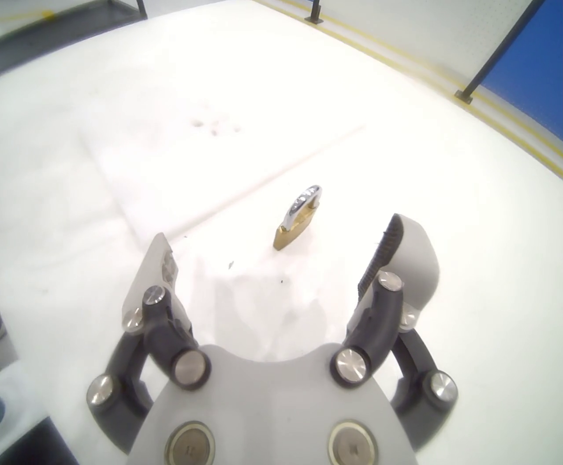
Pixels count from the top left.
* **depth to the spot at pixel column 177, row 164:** 0.21 m
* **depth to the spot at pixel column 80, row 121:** 0.23 m
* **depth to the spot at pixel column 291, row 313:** 0.17 m
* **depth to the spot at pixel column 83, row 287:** 0.16 m
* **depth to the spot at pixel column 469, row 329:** 0.18 m
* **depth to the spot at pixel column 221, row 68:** 0.30 m
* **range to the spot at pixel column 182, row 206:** 0.20 m
